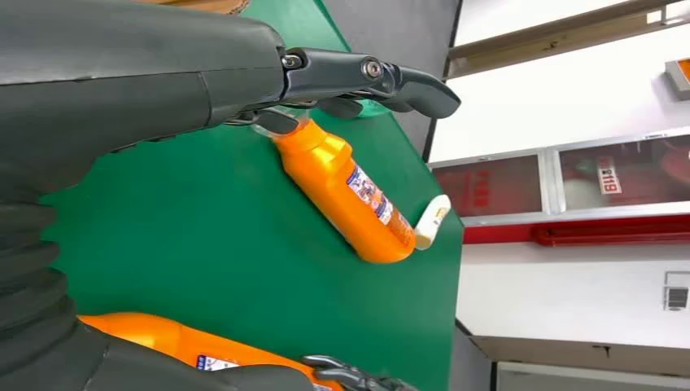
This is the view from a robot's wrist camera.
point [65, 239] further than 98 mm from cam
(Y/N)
Y.
